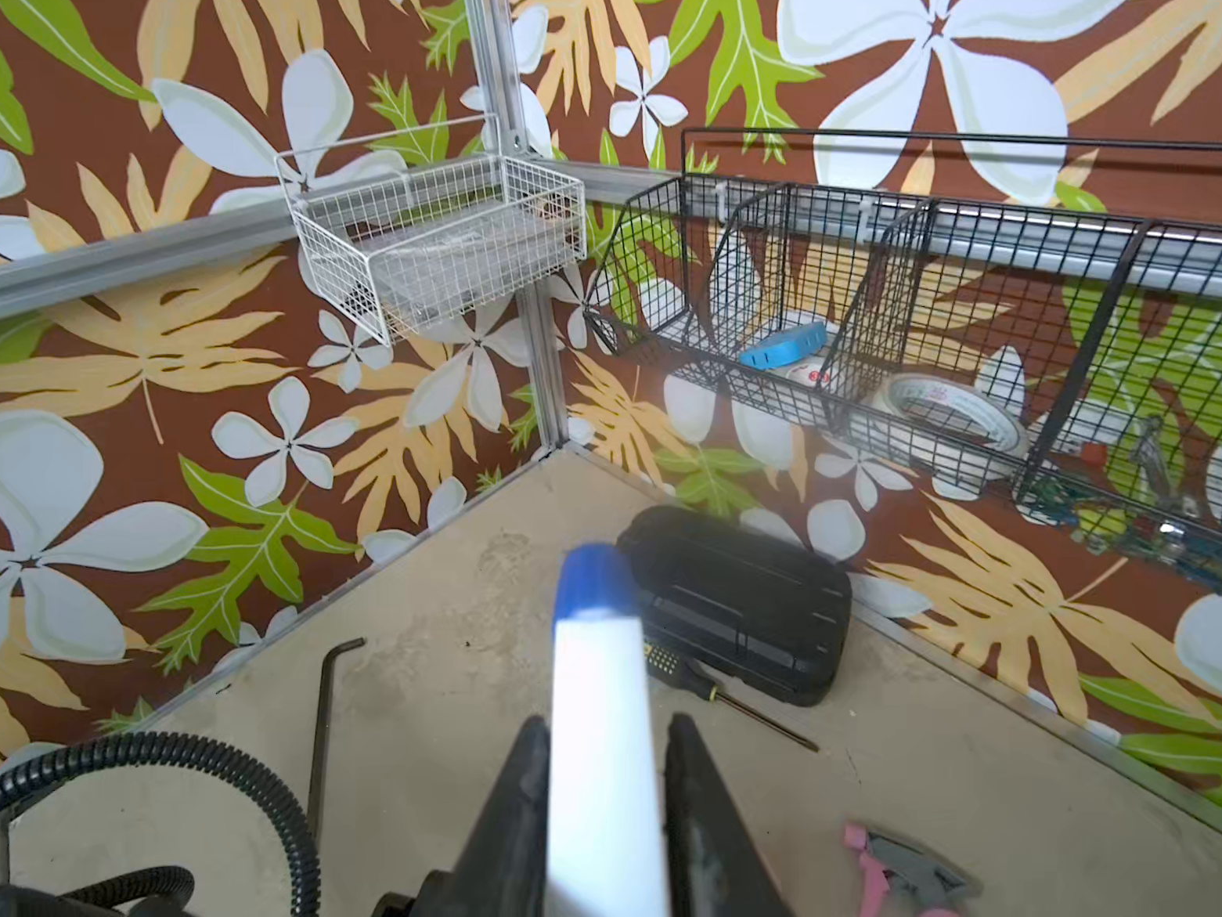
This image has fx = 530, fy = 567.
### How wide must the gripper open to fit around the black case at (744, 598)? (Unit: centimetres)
Approximately 14.3 cm.

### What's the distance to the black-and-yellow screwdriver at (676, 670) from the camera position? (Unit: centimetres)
Close to 52.3 cm.

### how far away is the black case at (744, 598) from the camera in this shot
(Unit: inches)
It's about 20.8 in away.

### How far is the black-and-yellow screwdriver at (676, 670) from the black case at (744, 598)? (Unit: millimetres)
Estimated: 94 mm.

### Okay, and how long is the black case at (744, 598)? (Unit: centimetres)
Probably 24.4 cm.

